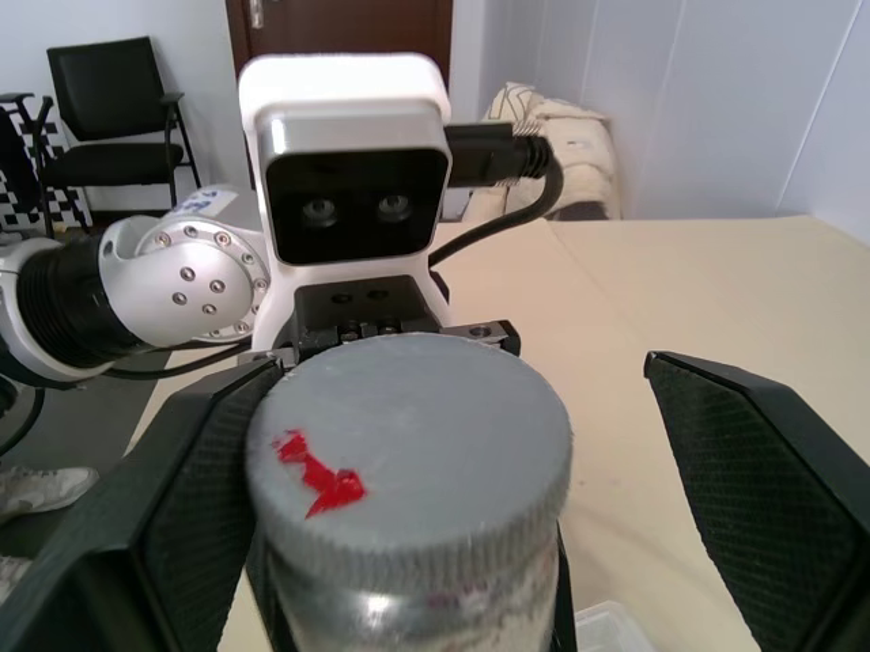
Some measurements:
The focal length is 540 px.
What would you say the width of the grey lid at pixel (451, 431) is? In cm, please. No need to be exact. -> 4 cm
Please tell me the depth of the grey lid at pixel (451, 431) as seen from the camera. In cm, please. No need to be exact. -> 7 cm
